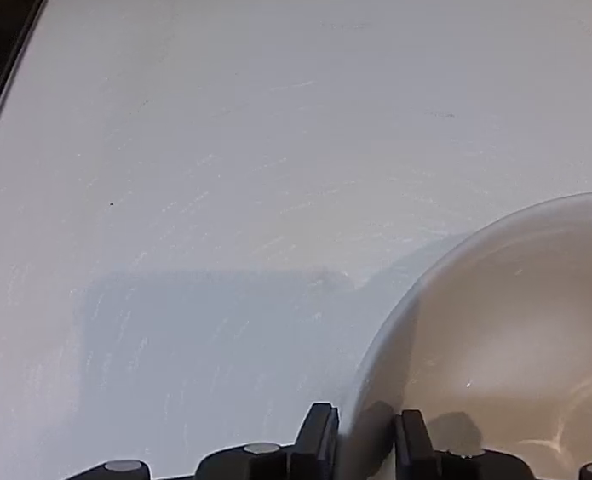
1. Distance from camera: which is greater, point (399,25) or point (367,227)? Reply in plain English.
Point (399,25).
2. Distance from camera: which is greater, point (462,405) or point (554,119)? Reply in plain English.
Point (554,119).
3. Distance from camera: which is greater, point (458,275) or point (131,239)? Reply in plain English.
Point (131,239).
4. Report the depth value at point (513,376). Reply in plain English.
About 182 millimetres from the camera.
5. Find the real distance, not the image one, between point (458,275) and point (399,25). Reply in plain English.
About 186 millimetres apart.
